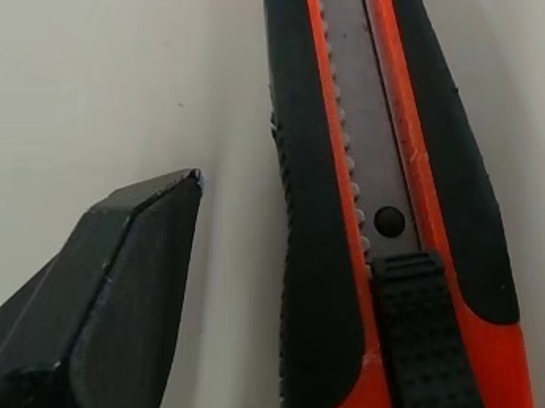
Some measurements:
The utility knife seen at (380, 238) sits 10 cm from the camera.
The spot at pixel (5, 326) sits 7 cm from the camera.
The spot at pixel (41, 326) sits 7 cm from the camera.
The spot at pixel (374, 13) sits 11 cm from the camera.
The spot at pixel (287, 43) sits 11 cm from the camera.
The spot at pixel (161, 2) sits 13 cm from the camera.
